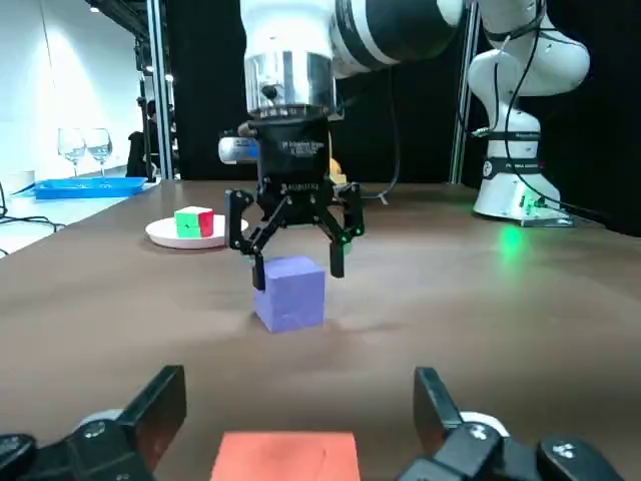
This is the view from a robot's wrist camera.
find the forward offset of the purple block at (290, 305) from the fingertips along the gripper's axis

About 24 centimetres

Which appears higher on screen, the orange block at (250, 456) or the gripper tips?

The gripper tips

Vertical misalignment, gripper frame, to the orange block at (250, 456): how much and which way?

4 centimetres down

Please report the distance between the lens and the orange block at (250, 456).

About 17 centimetres

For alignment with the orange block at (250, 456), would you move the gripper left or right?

Left

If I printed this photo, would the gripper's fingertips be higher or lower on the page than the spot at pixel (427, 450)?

Higher

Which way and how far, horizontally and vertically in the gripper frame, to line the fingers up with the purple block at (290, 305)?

3 centimetres to the left / 4 centimetres down

